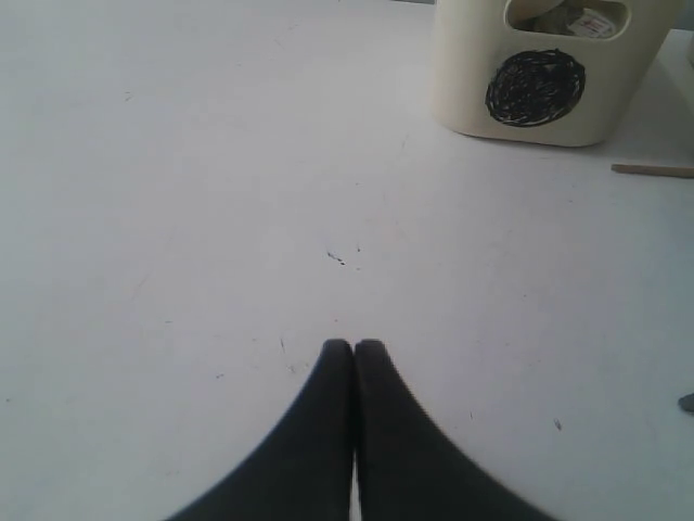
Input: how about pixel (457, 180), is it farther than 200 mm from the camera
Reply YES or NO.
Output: YES.
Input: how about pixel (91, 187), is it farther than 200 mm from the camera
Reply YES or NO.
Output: YES.
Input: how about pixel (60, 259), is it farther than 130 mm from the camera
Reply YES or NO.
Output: YES.
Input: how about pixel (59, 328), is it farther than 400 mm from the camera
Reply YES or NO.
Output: NO.
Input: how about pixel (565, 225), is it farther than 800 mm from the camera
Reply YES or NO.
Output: NO.
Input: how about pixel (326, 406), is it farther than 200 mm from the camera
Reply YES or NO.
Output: NO.
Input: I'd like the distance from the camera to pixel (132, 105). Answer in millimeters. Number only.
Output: 433
